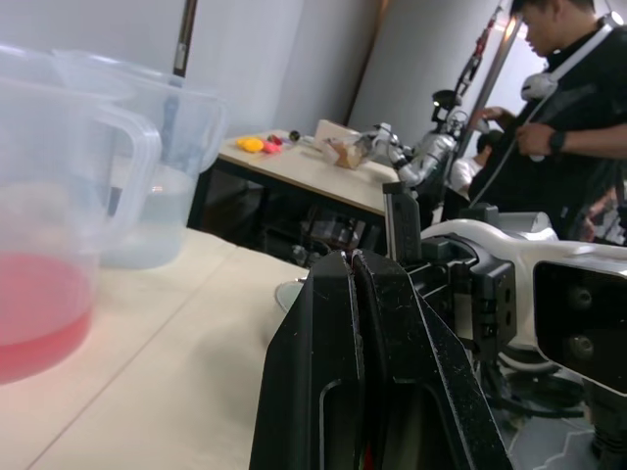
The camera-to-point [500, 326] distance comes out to 16.2 cm.
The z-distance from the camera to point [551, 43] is 107.1 cm.
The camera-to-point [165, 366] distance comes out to 40.3 cm.
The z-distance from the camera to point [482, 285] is 16.0 cm.
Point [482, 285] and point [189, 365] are 34.8 cm apart.
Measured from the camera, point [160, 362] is 40.6 cm away.
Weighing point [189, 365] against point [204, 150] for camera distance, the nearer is point [189, 365].
